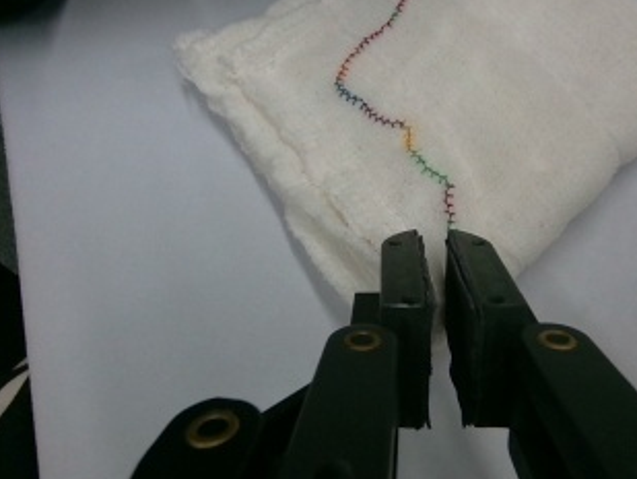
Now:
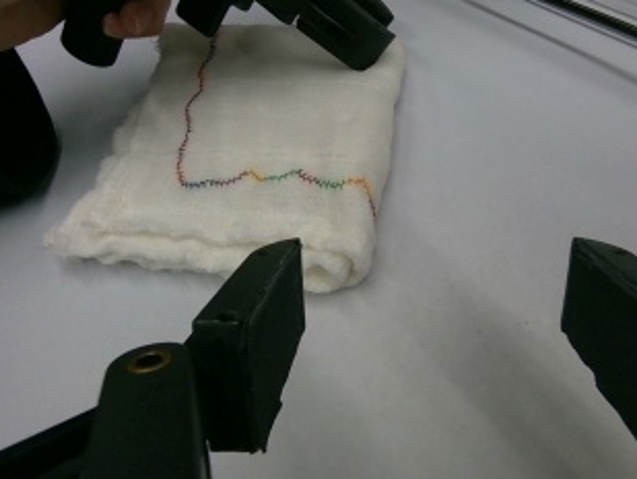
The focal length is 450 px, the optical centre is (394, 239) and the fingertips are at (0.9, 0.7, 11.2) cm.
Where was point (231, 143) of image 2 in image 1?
[417, 76]
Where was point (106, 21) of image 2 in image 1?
out of view
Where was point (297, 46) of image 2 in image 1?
out of view
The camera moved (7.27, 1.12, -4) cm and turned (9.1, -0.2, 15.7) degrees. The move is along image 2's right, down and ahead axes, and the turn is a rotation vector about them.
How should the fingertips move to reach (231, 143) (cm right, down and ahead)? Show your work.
Same point in image 1: (417, 76)
Lens distortion: small
Without the rotation = (417, 76) rotated by (-9.1, 0.2, -15.7) degrees = (384, 152)
Shift in x = 384 − 231 = 153 px
Pixels from centre = 384 − 394 = -10 px
Depth = (focal length × move right − pixels from centre × move ahead) / shift = (450 × 7.27 − (-10) × (-4)) / 153 = (3271.5 − 40) / 153 = 3231.5 / 153 = 21.1 cm
Right of the camera = (x − centre x) × depth / focal length = (231 − 394) × 21.1 / 450 = -7.6 cm
Down from the camera = (y − centre y) × depth / focal length = (143 − 239) × 21.1 / 450 = -4.5 cm
Offset = (right, down, depth) − fingertips = (-7.6, -4.5, 21.1) − (0.9, 0.7, 11.2) = (-8.5, -5.2, 9.9) cm
Is that point where the fingertips would close? no
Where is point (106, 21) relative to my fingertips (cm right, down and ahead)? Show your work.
Same point in image 1: out of view, so can't triangulate
Depth ≈ 19.4 cm
Right of the camera ≈ -12.6 cm
Down from the camera ≈ -9.5 cm
Offset = (right, down, depth) − fingertips = (-12.6, -9.5, 19.4) − (0.9, 0.7, 11.2) = (-13.5, -10.2, 8.2) cm
Is that point where the fingertips would close? no
